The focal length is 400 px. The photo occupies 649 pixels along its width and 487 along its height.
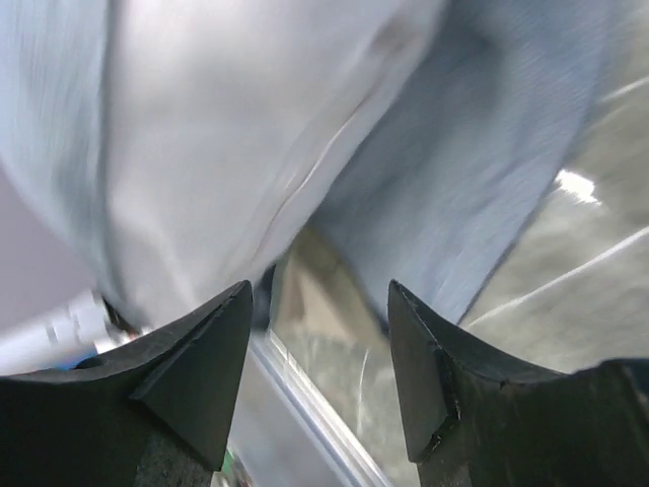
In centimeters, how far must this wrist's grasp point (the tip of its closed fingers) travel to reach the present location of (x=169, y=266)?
11.7

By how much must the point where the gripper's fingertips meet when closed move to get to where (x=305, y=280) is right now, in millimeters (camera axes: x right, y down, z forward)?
(-21, 20, 246)

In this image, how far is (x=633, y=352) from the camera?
17.5 cm

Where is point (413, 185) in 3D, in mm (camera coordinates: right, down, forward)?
(50, -35, 248)

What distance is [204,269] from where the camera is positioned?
0.756ft

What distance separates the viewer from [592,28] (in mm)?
152

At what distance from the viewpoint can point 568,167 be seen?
174mm

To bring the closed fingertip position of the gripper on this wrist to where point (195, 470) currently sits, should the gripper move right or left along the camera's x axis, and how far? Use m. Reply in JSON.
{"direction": "left", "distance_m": 0.027}

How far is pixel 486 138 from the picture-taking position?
200 mm

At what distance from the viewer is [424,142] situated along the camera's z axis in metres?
0.23

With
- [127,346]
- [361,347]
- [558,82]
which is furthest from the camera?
[361,347]

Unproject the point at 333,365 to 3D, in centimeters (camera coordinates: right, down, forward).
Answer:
(0.0, 12.6, 40.4)

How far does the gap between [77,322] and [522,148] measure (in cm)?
54.2

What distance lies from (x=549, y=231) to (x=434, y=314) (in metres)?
0.11

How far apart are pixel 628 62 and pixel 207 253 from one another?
0.21 metres

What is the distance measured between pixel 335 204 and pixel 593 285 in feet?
0.62

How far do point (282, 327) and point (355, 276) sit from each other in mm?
185

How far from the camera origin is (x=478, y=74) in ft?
0.63

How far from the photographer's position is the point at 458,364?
0.247 feet

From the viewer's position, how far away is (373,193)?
27.9cm

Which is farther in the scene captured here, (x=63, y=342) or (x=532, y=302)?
(x=63, y=342)

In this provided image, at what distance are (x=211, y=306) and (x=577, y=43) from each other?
17.0cm

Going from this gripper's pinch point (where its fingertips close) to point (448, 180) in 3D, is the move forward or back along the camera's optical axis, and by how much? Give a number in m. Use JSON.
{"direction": "forward", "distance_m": 0.076}

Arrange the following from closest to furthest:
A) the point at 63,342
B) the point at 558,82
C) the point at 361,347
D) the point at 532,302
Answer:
the point at 558,82, the point at 532,302, the point at 361,347, the point at 63,342

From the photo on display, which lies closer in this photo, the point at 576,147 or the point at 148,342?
the point at 148,342

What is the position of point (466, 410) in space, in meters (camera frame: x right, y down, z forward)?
(0.021, 0.026, 0.062)
